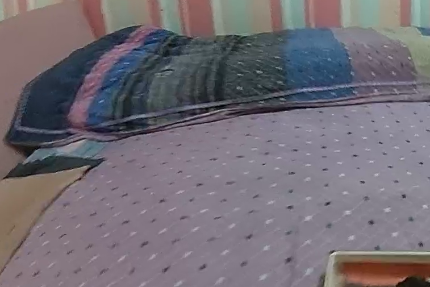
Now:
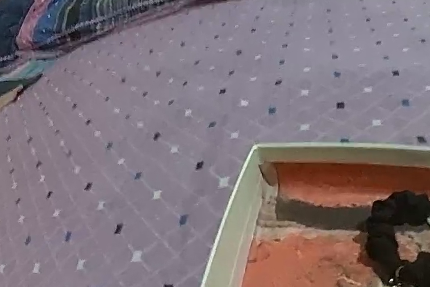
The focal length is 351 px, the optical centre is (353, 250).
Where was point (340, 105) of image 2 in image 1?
[371, 222]
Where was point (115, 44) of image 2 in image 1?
[174, 144]
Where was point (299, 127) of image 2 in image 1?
[348, 238]
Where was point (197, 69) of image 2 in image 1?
[263, 185]
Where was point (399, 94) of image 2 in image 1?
[406, 212]
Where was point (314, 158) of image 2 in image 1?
[365, 260]
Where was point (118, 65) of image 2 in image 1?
[187, 168]
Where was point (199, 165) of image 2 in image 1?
[288, 260]
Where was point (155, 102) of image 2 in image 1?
[236, 209]
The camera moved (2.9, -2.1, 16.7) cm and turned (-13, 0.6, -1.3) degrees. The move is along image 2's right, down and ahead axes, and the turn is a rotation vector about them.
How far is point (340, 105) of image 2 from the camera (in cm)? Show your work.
In image 1: (371, 222)
Lens distortion: too large to triangulate
Depth by eye ≈ 26.1 cm
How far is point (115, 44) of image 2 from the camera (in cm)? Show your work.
In image 1: (174, 144)
Lens distortion: too large to triangulate
Depth by eye ≈ 44.0 cm
